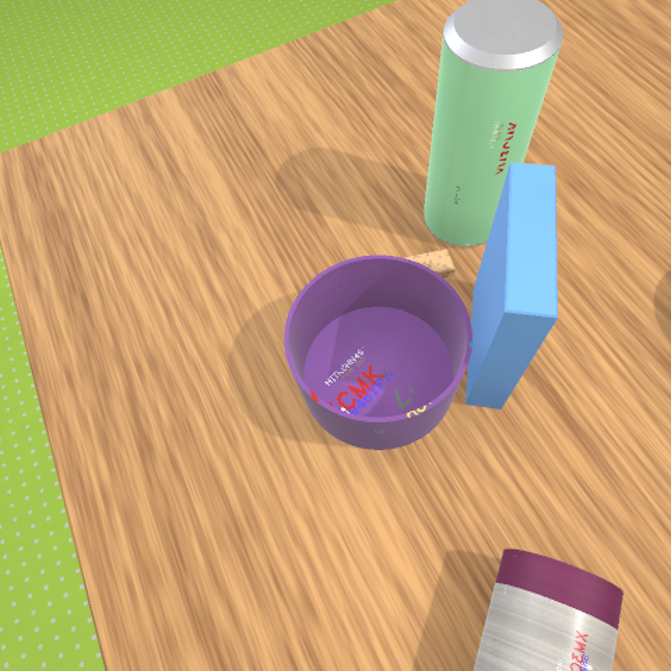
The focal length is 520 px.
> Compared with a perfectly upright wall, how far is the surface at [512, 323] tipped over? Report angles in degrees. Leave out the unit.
0
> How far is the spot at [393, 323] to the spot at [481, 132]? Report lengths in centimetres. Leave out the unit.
11.6
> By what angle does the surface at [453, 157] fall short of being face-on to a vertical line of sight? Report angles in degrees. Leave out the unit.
90
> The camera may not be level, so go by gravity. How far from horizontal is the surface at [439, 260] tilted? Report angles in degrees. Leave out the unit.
0
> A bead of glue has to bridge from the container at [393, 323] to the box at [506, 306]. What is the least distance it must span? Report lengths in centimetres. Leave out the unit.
0.5
